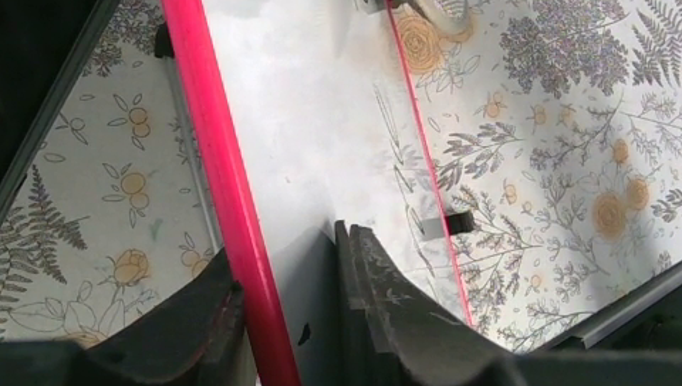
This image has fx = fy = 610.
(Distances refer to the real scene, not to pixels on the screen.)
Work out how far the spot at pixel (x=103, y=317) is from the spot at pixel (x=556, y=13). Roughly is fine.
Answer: 40 centimeters
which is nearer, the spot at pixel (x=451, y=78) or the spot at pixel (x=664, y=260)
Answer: the spot at pixel (x=451, y=78)
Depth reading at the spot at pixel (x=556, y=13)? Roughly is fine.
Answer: 49 centimeters
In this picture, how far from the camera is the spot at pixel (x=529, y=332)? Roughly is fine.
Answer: 45 centimeters
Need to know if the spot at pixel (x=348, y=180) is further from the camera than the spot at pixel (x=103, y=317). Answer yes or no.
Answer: no
